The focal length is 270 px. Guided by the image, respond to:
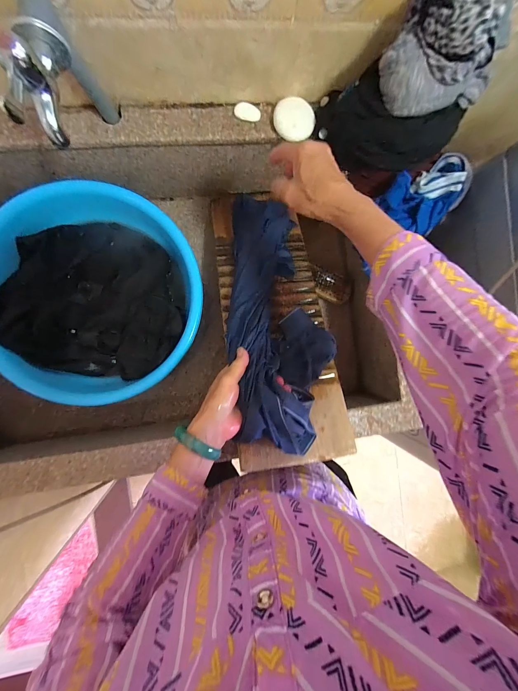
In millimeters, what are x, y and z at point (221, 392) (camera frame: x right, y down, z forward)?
(-46, 57, 335)

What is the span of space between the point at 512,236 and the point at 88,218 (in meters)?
0.65

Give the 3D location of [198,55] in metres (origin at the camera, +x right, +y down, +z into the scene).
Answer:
(-0.072, -0.348, 0.327)

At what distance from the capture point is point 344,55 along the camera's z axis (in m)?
0.35

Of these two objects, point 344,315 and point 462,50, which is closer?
point 462,50

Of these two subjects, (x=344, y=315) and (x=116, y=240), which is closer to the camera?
(x=116, y=240)

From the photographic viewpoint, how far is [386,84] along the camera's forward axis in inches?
12.68

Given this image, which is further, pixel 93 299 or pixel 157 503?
pixel 93 299

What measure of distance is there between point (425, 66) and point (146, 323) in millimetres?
498

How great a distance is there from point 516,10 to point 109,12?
458 millimetres

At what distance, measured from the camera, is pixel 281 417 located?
343 millimetres

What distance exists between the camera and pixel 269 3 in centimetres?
28.8

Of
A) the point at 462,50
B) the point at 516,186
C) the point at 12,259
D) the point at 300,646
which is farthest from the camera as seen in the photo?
the point at 12,259

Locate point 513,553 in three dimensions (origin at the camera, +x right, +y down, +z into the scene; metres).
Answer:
(0.138, 0.113, 0.147)

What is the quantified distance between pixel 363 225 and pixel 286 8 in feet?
0.84

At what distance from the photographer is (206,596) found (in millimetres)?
215

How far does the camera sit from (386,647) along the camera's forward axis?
0.487 feet

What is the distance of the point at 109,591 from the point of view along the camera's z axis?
245mm

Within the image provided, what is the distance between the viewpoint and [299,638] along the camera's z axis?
161mm

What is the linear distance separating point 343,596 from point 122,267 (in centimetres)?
49.0

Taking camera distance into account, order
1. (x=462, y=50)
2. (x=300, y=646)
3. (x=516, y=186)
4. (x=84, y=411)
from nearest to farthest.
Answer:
(x=300, y=646), (x=462, y=50), (x=516, y=186), (x=84, y=411)

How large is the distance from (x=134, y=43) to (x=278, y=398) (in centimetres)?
44.7

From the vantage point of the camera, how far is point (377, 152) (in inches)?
15.11
